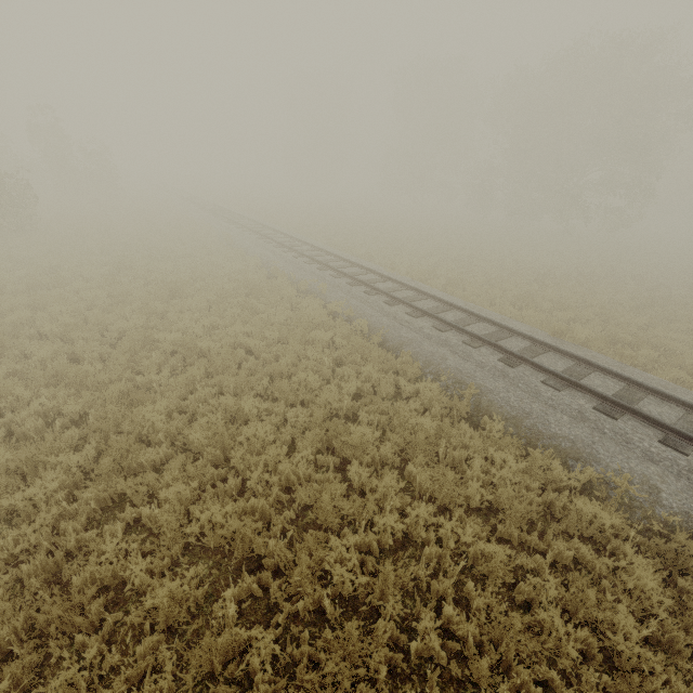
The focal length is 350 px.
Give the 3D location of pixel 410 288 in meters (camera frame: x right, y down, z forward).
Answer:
(2.68, -2.41, 14.44)

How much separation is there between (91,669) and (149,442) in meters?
3.60

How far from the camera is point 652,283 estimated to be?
19672mm

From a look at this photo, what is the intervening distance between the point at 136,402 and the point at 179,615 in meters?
4.41

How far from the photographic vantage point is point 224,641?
12.4 feet

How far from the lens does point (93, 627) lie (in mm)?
4078

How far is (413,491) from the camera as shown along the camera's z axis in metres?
6.28

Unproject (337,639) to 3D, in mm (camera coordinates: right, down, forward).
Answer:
(-102, 3231, 3822)

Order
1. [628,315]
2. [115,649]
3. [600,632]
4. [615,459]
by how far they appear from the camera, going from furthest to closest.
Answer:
1. [628,315]
2. [615,459]
3. [600,632]
4. [115,649]

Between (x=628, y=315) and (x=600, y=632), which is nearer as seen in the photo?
(x=600, y=632)

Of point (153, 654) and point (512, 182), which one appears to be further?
point (512, 182)

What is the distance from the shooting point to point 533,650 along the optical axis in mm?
4051

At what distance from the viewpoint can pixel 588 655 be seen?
426 cm

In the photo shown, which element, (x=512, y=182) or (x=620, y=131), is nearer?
(x=620, y=131)

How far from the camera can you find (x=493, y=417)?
7945mm

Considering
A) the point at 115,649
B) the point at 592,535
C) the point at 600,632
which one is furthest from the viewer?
the point at 592,535
